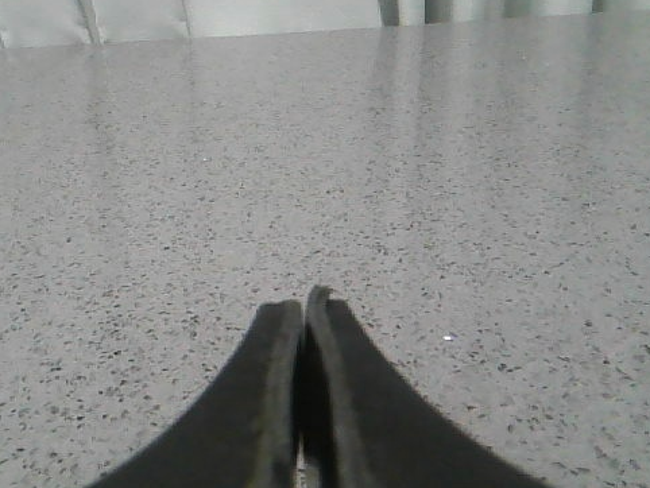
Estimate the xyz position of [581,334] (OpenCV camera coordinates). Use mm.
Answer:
(88, 31, 236)

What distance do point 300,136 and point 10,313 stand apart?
0.674ft

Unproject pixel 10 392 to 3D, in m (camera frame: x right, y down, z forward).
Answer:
(-0.103, 0.049, 0.219)

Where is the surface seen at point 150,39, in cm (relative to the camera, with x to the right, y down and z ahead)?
(-17.4, -20.3, 64.1)

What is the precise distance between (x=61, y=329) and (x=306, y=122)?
230 millimetres

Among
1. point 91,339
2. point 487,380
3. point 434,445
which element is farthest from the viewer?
point 91,339

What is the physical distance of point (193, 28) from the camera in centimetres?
64.8

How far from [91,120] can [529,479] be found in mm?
431

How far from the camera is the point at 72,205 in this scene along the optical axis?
335 mm

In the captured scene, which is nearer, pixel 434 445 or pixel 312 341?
pixel 434 445

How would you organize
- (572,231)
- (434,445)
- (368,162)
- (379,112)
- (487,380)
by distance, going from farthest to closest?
(379,112), (368,162), (572,231), (487,380), (434,445)

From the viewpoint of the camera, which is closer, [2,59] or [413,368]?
[413,368]

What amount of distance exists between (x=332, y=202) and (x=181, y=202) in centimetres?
7.7

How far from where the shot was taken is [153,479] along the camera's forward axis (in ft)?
0.22

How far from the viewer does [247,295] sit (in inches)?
10.29

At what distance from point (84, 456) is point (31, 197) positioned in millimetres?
192

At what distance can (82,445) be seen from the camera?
0.653 feet

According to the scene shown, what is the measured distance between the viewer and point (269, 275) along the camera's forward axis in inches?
10.75

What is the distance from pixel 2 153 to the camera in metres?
0.40

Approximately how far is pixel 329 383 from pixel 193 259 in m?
0.20

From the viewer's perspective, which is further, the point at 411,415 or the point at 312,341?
the point at 312,341

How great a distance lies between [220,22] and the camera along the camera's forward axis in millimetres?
646

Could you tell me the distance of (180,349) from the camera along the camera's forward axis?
235 millimetres
